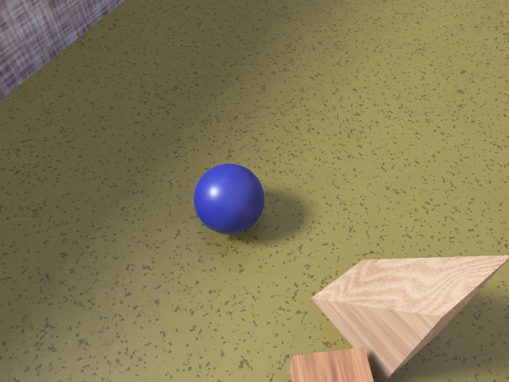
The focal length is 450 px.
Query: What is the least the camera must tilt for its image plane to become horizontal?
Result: approx. 37°
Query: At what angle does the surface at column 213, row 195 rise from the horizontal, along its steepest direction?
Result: approx. 37°
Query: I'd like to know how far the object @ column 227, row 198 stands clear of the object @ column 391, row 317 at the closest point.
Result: approx. 0.07 m
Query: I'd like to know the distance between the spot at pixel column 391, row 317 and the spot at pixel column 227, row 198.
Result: approx. 0.14 m
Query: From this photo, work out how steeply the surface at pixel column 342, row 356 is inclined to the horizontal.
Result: approx. 0°
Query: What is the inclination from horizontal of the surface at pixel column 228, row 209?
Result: approx. 52°
